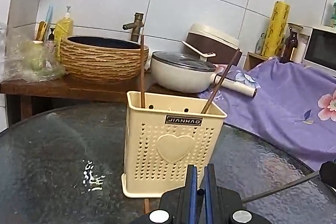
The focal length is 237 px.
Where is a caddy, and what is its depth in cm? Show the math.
Location: (174, 141)
Edges: (124, 143), (213, 150)
Size in the image = √((213 - 124)² + (150 - 143)²) = 89 px
Real size ≈ 13.7 cm
Depth = focal length × real size / size in the image = 237 × 13.7 / 89 = 36.5 cm
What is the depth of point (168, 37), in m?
1.276
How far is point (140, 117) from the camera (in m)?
0.304
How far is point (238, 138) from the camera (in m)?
0.688
